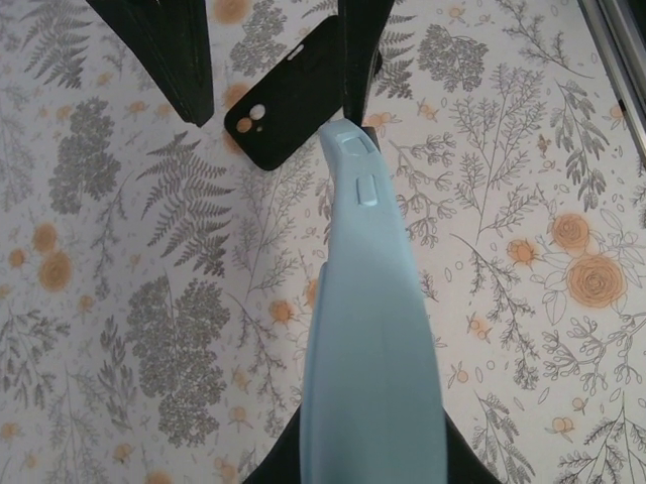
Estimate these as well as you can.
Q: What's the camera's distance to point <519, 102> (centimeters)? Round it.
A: 35cm
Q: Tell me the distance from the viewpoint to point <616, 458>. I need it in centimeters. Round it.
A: 28cm
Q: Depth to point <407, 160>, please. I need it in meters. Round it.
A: 0.37m
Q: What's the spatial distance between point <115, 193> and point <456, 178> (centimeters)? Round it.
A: 34cm
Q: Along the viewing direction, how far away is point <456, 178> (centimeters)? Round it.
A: 35cm
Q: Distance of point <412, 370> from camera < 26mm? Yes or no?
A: No
